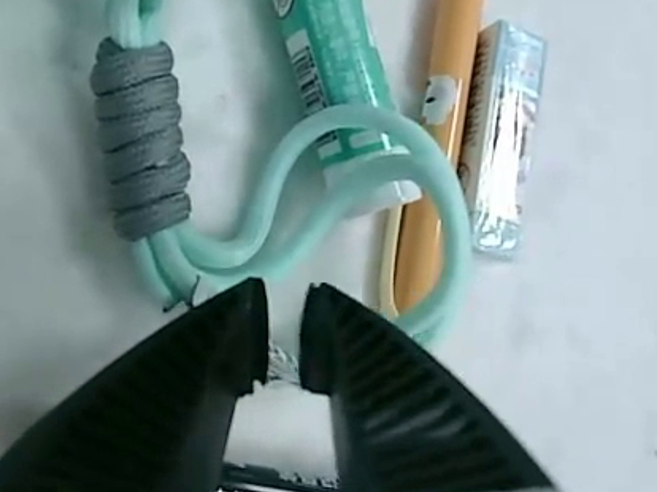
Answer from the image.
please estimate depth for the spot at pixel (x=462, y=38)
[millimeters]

176 mm

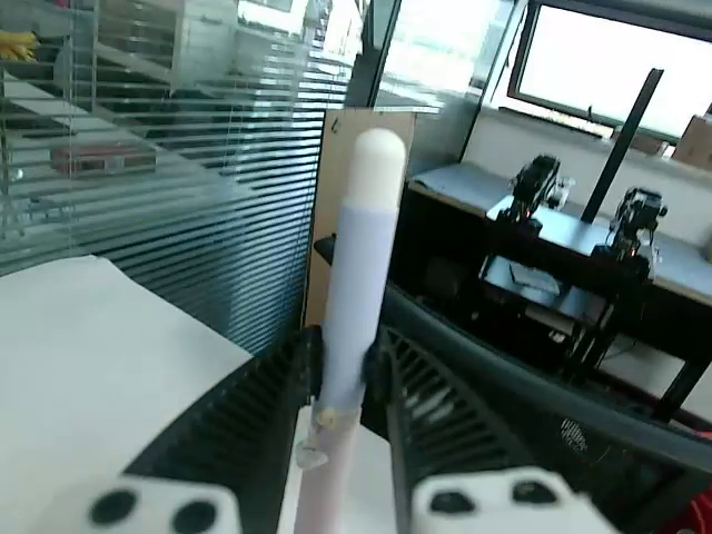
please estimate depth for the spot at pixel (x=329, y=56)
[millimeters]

1203 mm

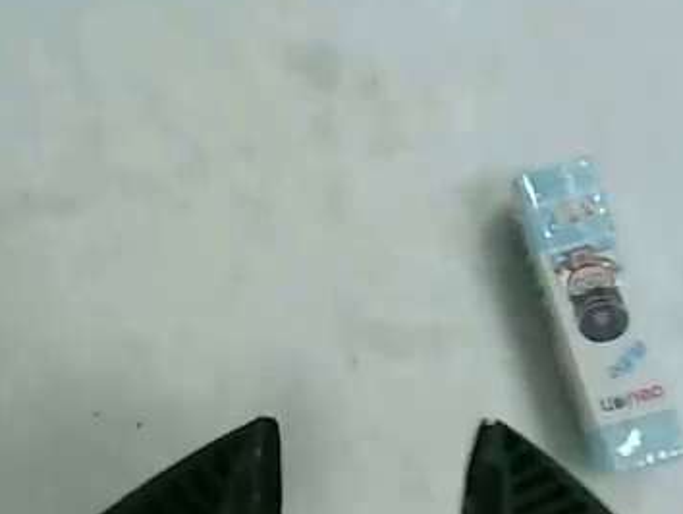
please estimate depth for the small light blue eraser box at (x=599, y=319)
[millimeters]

162 mm

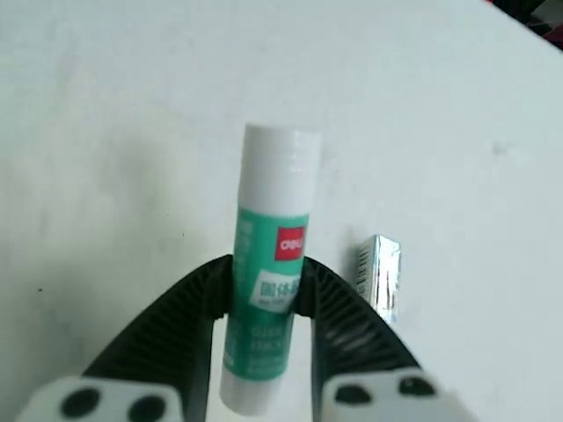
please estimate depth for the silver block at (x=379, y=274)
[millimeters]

184 mm

